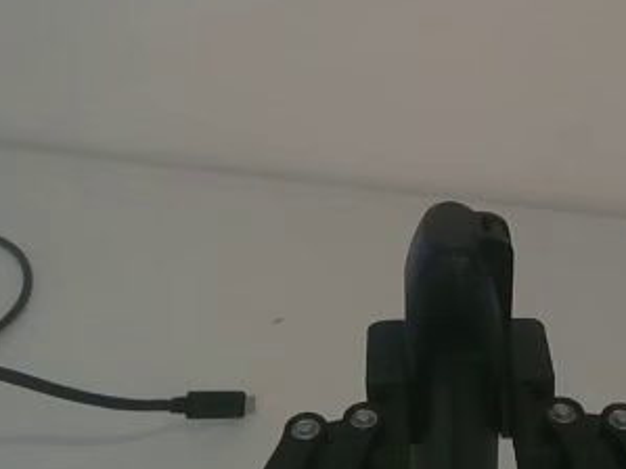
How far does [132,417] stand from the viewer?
1.239 ft

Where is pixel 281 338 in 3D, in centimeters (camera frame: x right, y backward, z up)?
(-1.4, -41.1, -5.0)

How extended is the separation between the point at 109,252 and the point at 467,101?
0.838 ft

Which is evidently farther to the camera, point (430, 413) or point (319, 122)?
point (319, 122)

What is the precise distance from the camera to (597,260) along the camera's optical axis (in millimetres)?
470

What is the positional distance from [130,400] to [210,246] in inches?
4.60

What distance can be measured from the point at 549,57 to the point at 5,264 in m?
0.35

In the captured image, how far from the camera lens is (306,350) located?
40.4cm

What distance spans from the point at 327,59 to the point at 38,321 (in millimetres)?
262

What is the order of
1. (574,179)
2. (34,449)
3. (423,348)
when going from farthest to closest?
(574,179) → (34,449) → (423,348)

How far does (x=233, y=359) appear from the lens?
40.1 cm

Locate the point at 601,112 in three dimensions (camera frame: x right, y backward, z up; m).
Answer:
(0.197, -0.538, 0.083)

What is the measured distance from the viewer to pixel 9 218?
52.9 centimetres

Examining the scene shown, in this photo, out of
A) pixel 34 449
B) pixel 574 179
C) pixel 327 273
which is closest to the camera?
pixel 34 449

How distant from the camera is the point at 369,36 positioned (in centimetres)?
55.6

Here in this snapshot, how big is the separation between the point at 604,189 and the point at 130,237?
1.048 feet

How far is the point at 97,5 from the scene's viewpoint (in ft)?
1.97

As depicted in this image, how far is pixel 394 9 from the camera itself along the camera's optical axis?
0.54 m

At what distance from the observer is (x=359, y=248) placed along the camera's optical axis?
18.79 inches

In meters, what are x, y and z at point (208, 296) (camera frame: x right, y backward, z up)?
(-0.053, -0.439, -0.031)

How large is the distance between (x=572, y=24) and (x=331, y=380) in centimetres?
28.6

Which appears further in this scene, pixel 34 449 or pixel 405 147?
pixel 405 147

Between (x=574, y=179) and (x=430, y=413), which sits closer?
(x=430, y=413)
